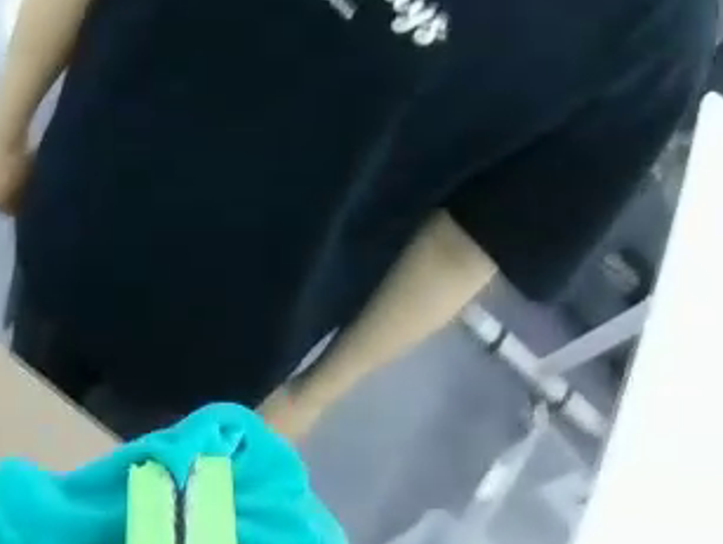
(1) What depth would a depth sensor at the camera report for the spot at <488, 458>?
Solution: Approximately 1976 millimeters.
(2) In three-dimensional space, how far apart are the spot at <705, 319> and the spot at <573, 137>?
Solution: Approximately 785 millimeters.
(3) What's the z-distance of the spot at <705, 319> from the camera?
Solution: Approximately 1184 millimeters.
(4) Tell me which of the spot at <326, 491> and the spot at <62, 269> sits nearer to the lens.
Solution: The spot at <62, 269>.
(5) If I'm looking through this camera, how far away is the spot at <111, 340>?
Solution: Approximately 768 millimeters.
